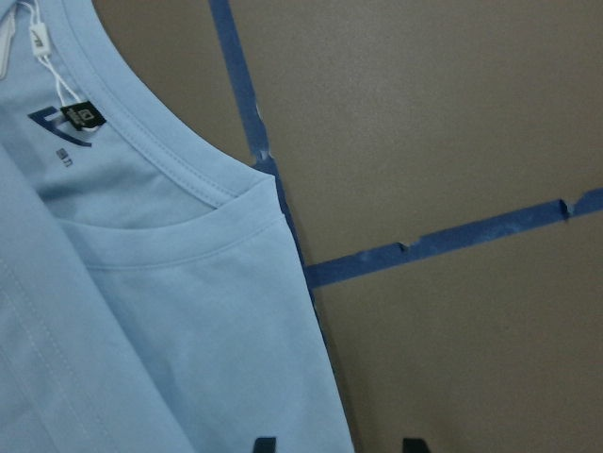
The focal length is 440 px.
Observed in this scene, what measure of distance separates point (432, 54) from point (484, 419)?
17.0 cm

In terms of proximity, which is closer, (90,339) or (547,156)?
(90,339)

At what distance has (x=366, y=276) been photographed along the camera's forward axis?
0.189m

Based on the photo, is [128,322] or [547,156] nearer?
[128,322]

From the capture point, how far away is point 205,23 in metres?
0.224

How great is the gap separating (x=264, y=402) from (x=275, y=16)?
7.31 inches

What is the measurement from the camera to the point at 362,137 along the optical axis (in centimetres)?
20.7

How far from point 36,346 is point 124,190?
74mm

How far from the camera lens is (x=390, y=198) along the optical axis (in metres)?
0.199

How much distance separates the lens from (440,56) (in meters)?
0.219

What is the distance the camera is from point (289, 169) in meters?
0.203

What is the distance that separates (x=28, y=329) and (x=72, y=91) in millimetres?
113

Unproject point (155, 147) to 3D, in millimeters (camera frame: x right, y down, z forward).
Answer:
(-68, -36, 203)

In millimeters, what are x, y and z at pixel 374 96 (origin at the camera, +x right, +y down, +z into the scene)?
(35, -63, 213)

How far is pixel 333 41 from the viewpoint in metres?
0.221

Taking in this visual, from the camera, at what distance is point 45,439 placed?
169 mm

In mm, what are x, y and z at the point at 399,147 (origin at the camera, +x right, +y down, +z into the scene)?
(46, -37, 206)

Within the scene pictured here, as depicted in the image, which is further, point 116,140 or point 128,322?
point 116,140

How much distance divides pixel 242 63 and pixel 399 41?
0.080 metres

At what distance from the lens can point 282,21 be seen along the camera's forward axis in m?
0.225
